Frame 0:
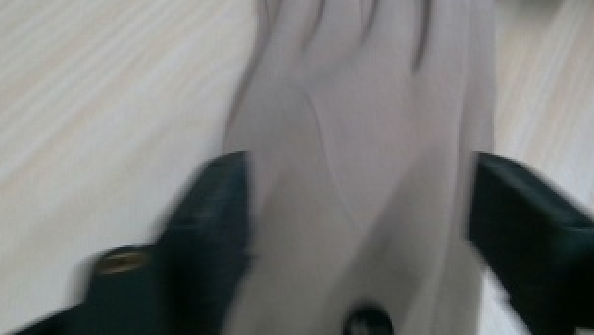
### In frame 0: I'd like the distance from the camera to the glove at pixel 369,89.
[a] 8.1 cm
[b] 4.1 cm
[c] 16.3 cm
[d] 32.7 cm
c

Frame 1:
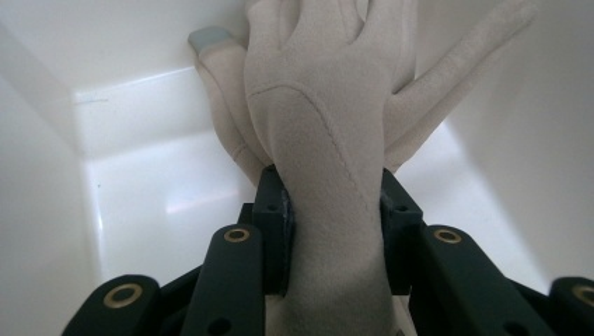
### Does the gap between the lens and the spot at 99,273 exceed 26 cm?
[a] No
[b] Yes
a

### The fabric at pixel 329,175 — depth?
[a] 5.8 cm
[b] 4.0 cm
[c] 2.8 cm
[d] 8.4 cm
d

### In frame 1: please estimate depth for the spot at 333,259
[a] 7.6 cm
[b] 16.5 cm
a

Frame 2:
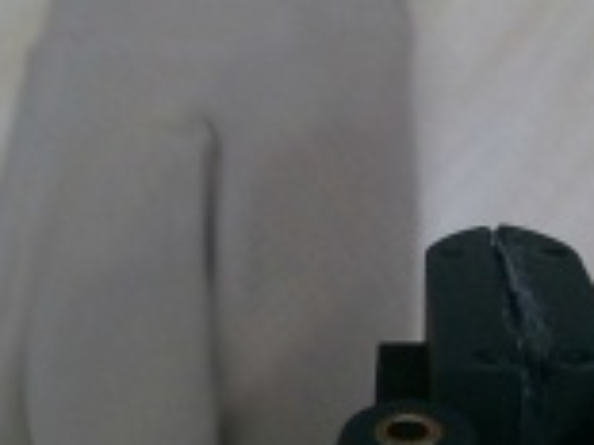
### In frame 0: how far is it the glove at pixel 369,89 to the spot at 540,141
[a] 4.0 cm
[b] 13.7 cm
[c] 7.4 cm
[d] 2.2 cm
c

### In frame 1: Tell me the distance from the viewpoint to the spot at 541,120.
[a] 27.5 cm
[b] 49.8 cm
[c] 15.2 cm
c

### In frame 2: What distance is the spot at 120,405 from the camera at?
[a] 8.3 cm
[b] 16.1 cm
b

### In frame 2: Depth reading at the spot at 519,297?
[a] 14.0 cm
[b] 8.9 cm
b

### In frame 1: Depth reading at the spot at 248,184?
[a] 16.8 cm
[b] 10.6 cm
a

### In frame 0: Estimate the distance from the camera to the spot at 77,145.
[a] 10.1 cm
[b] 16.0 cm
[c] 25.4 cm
b

